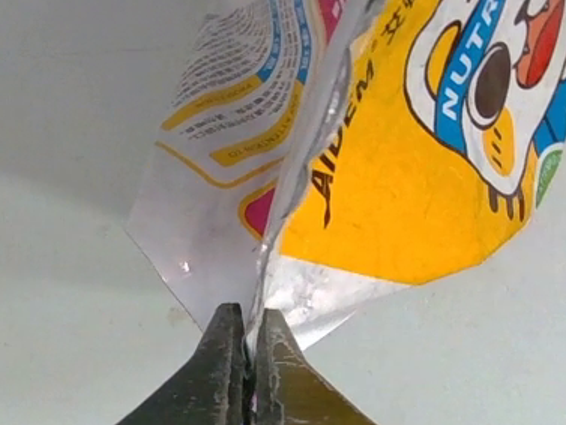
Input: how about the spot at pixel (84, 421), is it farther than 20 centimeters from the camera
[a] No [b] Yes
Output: [b] Yes
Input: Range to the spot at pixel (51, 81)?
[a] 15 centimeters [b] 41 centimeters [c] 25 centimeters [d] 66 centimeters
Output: [b] 41 centimeters
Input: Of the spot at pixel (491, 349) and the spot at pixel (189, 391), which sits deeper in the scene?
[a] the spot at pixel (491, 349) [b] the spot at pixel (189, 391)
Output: [a] the spot at pixel (491, 349)
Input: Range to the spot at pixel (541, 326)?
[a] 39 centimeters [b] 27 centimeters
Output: [a] 39 centimeters
